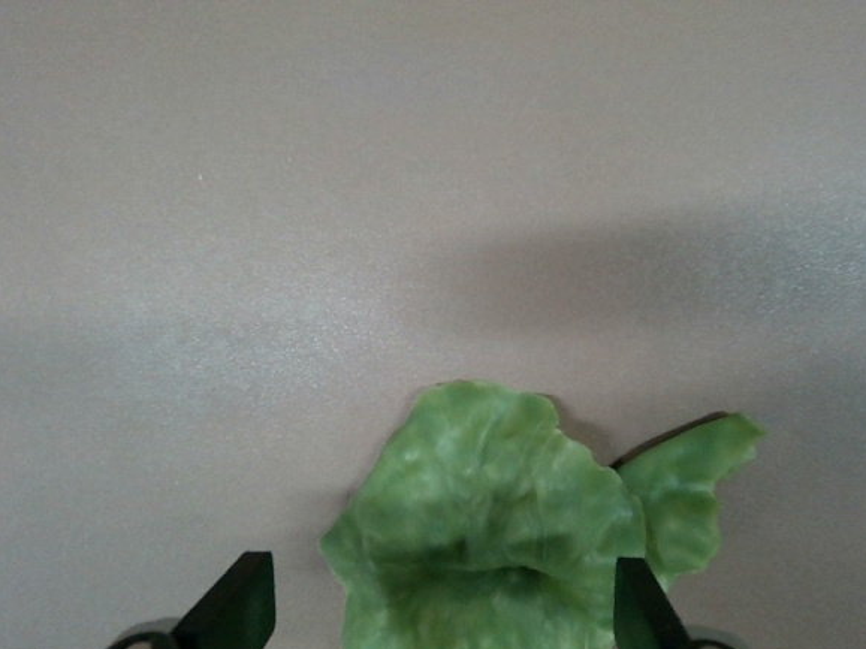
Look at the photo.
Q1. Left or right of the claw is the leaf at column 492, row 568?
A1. Right, as far as I can tell.

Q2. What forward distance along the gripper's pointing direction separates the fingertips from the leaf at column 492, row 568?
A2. The leaf at column 492, row 568: 0.4 inches.

